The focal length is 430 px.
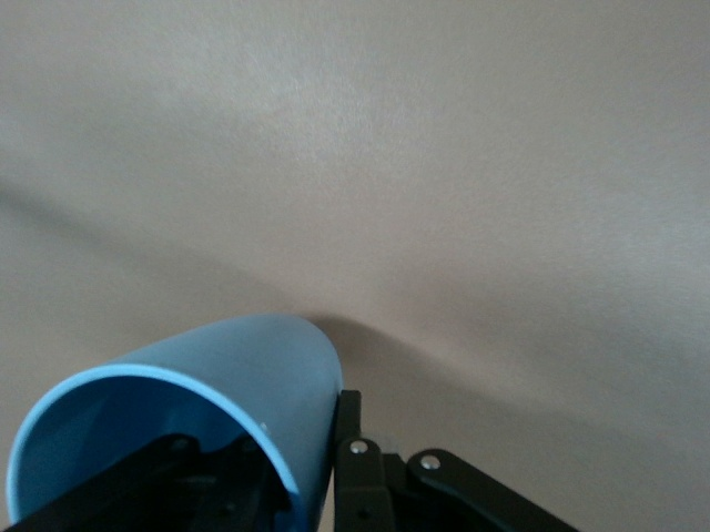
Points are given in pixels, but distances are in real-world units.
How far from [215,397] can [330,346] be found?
0.321ft

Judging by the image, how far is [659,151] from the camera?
18.4 centimetres

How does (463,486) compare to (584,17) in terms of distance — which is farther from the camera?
(584,17)

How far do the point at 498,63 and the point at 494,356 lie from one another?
136mm

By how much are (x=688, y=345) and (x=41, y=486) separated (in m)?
0.249

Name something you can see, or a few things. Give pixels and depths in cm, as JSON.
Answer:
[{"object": "light blue cup", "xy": [211, 388], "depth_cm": 9.6}]

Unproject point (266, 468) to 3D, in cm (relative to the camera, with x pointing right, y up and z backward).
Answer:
(-2.3, -4.9, -10.5)

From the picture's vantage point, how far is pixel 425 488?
0.345ft

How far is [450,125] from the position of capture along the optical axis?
0.645 feet

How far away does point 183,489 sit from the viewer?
0.101 metres

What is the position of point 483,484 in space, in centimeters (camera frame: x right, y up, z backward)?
(3.0, -5.1, -10.3)

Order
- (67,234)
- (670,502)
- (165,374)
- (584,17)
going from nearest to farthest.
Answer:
(165,374) < (584,17) < (670,502) < (67,234)

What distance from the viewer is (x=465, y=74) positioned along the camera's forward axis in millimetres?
192

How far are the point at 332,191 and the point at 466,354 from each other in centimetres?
10.4

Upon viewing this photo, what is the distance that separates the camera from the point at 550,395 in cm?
20.9

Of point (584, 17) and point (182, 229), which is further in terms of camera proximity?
point (182, 229)

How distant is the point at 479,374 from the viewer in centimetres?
21.3

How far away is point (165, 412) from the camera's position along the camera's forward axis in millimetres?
159
